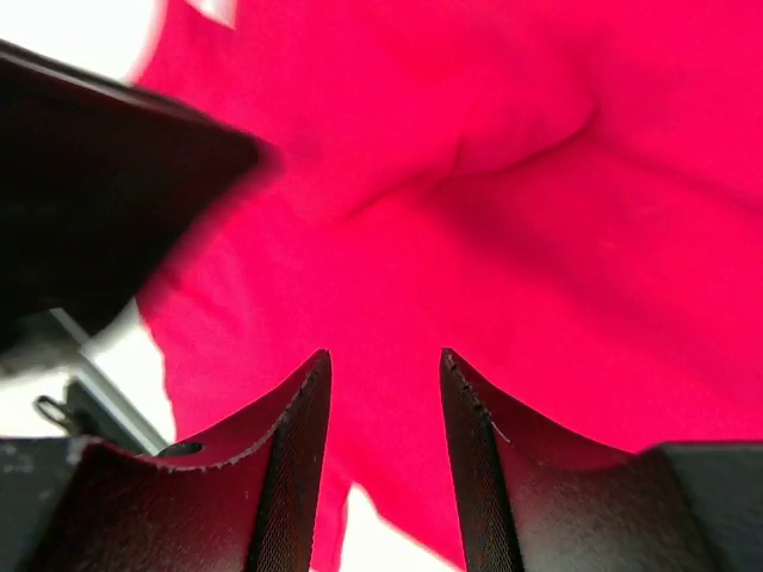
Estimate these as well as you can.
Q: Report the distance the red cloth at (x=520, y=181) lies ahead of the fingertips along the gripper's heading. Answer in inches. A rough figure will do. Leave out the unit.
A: 3
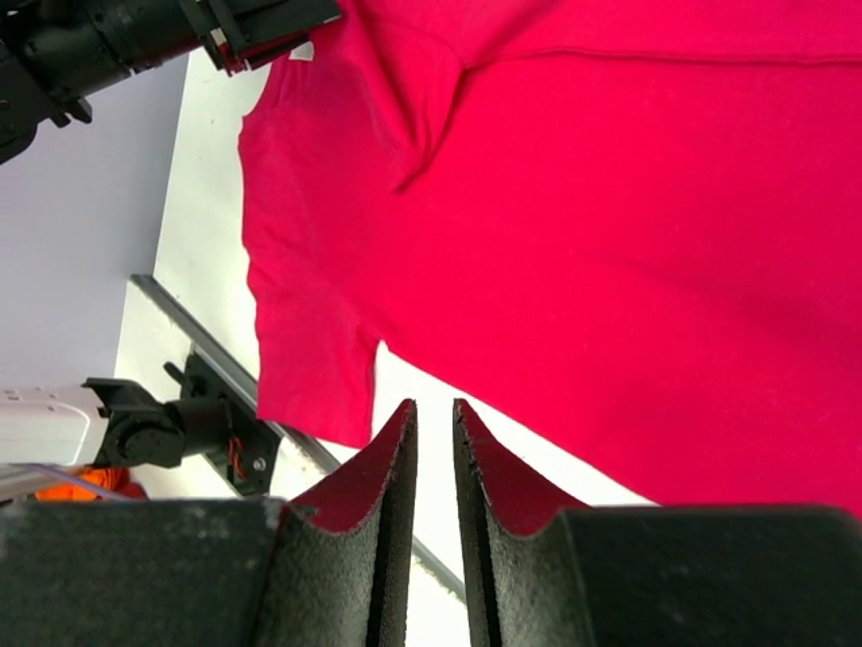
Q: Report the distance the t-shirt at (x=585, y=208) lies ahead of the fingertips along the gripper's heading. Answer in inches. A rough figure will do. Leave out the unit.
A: 8
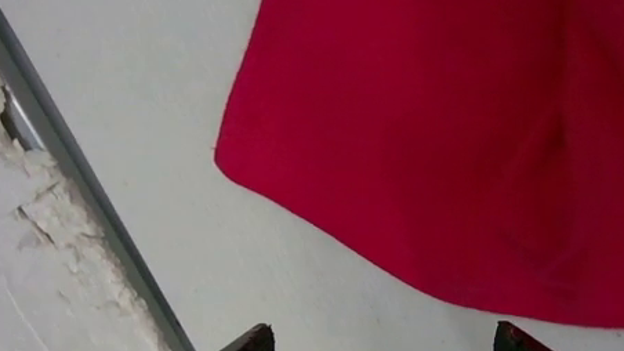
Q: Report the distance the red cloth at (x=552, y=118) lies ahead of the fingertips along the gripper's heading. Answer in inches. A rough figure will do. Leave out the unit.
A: 2
